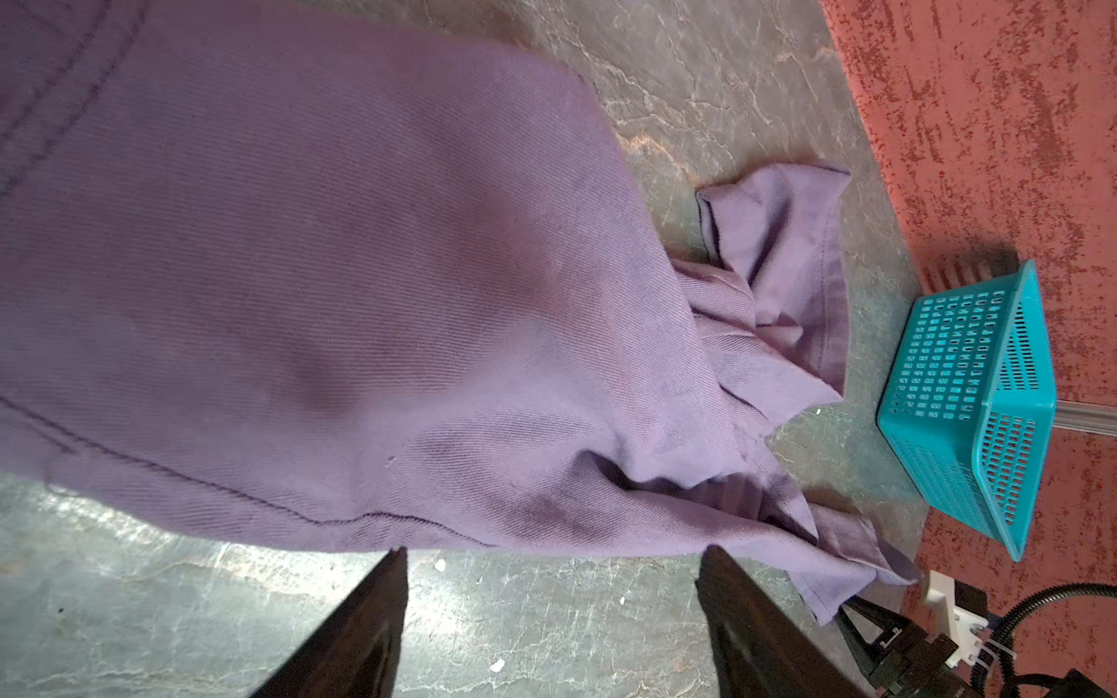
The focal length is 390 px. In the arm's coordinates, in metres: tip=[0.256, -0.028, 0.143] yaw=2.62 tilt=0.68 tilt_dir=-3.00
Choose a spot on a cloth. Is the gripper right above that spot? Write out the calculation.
Cloth: at (358, 328)
Spot straight below the gripper: (437, 451)
Offset right in the image ≈ -0.033 m
Offset up in the image ≈ 0.053 m
Image right, in the arm's axes = (cos(yaw), sin(yaw)) = (cos(2.62), sin(2.62)) = (-0.867, 0.498)
Image up, in the arm's axes = (-sin(yaw), cos(yaw)) = (-0.498, -0.867)
Move = offset right * image right + offset up * image up = -0.033 * (-0.867, 0.498) + 0.053 * (-0.498, -0.867) = (0.002, -0.062) m
Target = tip + move = (0.256, -0.028) + (0.002, -0.062) = (0.258, -0.090) m
Distance to move = sqrt(0.002^2 + (-0.062)^2) = 0.062 m
Lined up (within 0.02 m)? 0.062 >= 0.02, so no
